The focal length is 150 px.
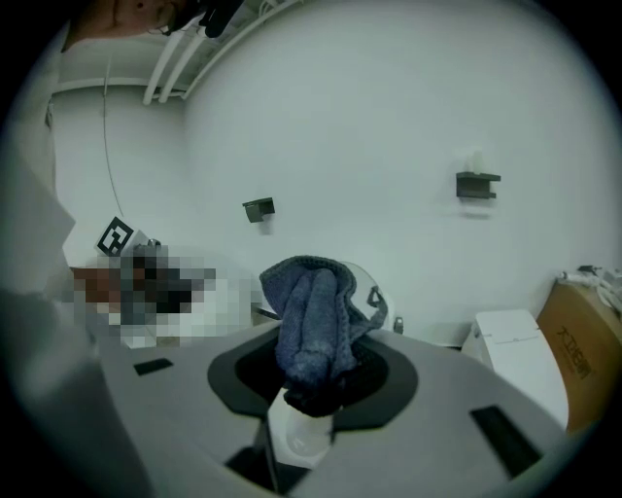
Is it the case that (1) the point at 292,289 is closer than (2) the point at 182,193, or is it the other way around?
(1) the point at 292,289

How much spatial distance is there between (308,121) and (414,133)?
0.50 metres

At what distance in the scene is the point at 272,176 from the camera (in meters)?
0.81

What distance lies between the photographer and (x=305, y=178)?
0.73m

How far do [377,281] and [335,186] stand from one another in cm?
54.8

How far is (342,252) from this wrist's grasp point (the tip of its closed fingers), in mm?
704

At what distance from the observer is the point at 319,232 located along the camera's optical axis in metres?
0.81

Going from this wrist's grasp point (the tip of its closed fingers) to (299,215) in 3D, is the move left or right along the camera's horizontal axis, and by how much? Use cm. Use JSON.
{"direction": "left", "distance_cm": 6.9}

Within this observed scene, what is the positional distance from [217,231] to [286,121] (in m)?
1.16

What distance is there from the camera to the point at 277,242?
3.216ft

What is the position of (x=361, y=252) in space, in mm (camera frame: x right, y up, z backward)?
(251, -12, -742)

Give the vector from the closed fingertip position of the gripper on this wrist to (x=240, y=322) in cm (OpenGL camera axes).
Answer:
(-56.4, -51.8, -91.4)

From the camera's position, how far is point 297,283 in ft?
0.34

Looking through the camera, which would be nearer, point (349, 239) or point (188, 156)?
point (349, 239)

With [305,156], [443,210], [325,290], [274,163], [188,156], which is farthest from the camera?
[188,156]

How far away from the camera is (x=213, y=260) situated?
155.1 cm

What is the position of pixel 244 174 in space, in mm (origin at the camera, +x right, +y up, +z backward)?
(-477, 526, -902)

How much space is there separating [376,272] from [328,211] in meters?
0.41

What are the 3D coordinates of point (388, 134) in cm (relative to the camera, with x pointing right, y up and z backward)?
(32.0, 49.0, -48.8)

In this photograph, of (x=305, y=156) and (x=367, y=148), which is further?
(x=305, y=156)

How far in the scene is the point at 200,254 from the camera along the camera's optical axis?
4.745 ft

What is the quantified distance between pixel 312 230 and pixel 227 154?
89.3 centimetres

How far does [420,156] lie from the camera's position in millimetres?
465

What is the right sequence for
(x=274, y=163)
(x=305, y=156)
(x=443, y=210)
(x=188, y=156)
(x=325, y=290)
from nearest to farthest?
(x=325, y=290), (x=443, y=210), (x=305, y=156), (x=274, y=163), (x=188, y=156)

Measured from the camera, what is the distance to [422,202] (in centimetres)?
53.1

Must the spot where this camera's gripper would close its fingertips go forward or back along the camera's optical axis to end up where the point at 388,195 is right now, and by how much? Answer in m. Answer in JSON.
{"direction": "forward", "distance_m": 0.482}

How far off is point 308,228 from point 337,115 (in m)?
0.60
